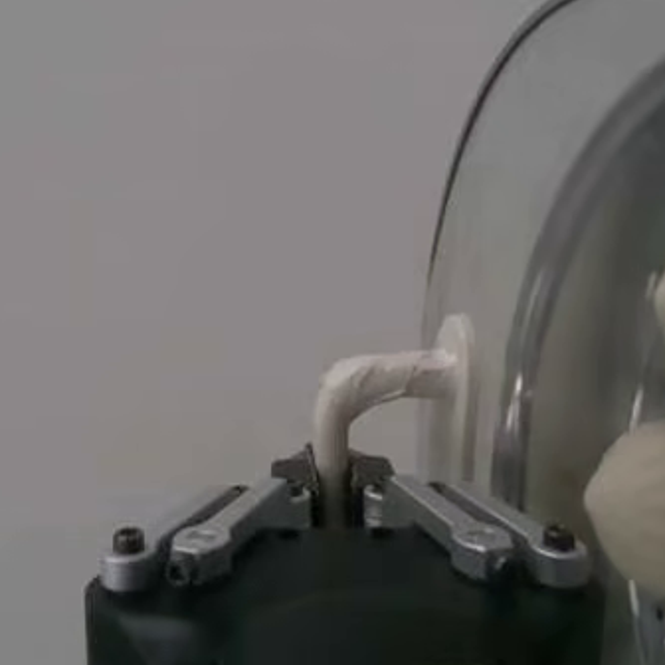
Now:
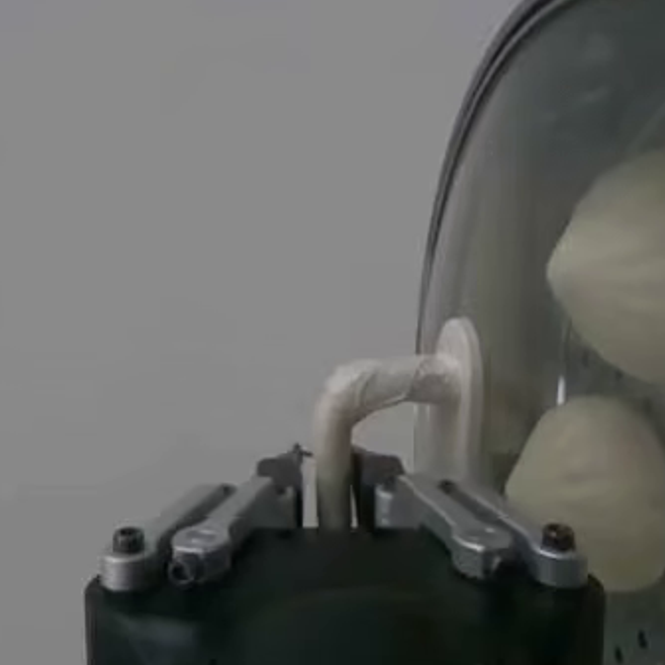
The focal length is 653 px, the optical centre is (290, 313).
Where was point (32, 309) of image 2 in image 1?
[122, 293]
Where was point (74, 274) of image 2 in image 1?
[164, 264]
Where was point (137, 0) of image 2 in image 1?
[250, 19]
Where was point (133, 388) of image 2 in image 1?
[207, 378]
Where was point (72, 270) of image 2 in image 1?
[163, 261]
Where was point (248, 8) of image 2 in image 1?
[352, 36]
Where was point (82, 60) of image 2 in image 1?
[193, 69]
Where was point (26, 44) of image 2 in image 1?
[144, 49]
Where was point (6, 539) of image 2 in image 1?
[73, 506]
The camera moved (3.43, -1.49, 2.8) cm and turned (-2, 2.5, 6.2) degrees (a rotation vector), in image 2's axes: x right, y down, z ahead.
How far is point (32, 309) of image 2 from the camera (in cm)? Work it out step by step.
Match in image 1: (122, 293)
Lens distortion: small
Corrected for the turn = (122, 293) rotated by (2, -2.5, -6.2) degrees = (89, 290)
Parallax in x = 89 - 32 = 57 px
Pixels from centre = 89 - 290 = -201 px
Depth = (focal length * move right - pixels from centre * move ahead) / parallax = (653 * 3.43 - (-201) * 2.8) / 57 = (2239.79 - (-562.8)) / 57 = 2802.59 / 57 = 49.2 cm
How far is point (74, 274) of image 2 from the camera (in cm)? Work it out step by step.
Match in image 1: (164, 264)
Lens distortion: small
Corrected for the turn = (164, 264) rotated by (2, -2.5, -6.2) degrees = (128, 256)
Parallax in x = 128 - 74 = 54 px
Pixels from centre = 128 - 290 = -162 px
Depth = (focal length * move right - pixels from centre * move ahead) / parallax = (653 * 3.43 - (-162) * 2.8) / 54 = (2239.79 - (-453.6)) / 54 = 2693.39 / 54 = 49.9 cm
